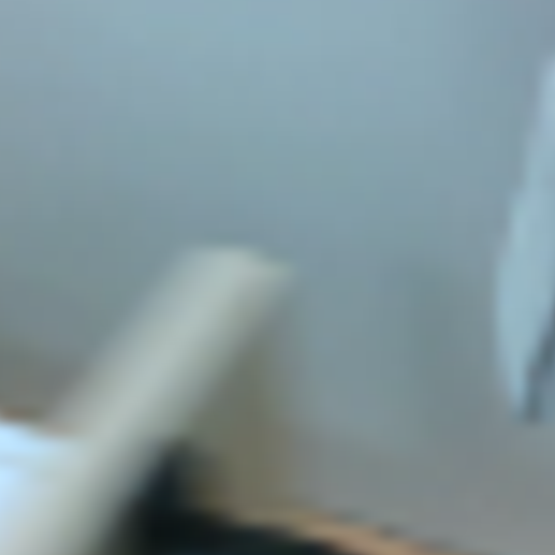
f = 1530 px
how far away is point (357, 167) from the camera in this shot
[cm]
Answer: Looks like 31.2 cm.
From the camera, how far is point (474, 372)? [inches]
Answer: 13.0 in, roughly.
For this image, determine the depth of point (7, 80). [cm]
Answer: Somewhere near 34.8 cm.
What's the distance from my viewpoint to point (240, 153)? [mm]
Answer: I'd estimate 325 mm.
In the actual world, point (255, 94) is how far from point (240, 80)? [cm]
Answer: Close to 0.4 cm.
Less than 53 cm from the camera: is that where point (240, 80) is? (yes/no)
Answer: Yes
